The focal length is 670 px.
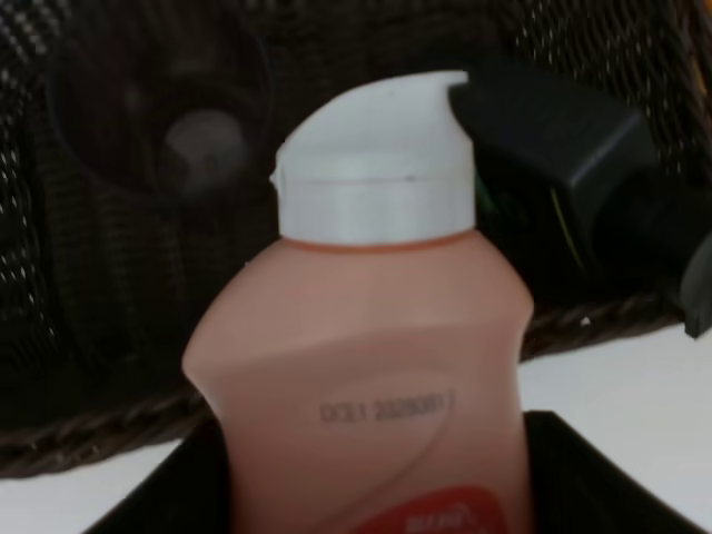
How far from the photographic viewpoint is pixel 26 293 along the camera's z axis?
30.7 cm

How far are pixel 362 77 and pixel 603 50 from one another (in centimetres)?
11.6

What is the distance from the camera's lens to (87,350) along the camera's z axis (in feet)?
0.995

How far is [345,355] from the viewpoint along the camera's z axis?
8.4 cm

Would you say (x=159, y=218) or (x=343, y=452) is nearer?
(x=343, y=452)

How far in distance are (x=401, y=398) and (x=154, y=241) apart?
0.250m

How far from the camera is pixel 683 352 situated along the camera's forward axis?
308mm

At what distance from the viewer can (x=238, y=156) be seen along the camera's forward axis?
319 mm

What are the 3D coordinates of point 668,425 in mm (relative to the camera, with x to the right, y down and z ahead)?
(139, 72, 303)

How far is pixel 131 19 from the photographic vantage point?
325 millimetres

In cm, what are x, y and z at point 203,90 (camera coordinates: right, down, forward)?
(-7.2, -8.2, 32.3)

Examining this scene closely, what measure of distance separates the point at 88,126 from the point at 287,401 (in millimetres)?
273

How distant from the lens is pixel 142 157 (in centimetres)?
31.8

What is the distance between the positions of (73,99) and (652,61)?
0.273m

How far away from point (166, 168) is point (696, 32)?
0.844 ft

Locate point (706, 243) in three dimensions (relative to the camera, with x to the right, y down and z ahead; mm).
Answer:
(106, -6, 206)

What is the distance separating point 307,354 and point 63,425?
0.558ft

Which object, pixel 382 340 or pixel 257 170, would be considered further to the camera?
pixel 257 170

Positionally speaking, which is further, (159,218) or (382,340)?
(159,218)

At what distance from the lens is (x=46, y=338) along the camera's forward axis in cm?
30.4

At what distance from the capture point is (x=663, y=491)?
29.9cm
